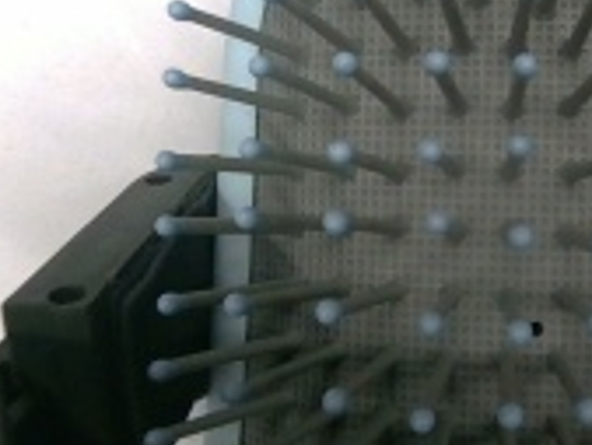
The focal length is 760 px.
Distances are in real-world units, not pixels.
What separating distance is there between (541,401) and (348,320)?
21 millimetres

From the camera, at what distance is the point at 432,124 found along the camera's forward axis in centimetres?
7.6

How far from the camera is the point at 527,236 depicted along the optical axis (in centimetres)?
7.3

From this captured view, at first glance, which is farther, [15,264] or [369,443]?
[15,264]

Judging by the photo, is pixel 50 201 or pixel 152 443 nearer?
pixel 152 443

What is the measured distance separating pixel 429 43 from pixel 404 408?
37 millimetres

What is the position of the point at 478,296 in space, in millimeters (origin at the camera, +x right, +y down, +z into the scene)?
(18, 7, 74)

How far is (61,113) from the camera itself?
114mm

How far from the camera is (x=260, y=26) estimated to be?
0.262 feet

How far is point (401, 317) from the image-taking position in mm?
76

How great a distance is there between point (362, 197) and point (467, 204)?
1.1cm

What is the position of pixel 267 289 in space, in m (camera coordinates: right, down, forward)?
(-0.002, 0.006, 0.077)

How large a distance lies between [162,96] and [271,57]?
0.117 ft

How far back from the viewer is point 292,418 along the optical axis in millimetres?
80

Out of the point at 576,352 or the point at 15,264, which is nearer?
the point at 576,352

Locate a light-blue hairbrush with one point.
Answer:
[516, 194]

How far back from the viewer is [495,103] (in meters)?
0.075

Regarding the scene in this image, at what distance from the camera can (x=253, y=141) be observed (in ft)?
0.257
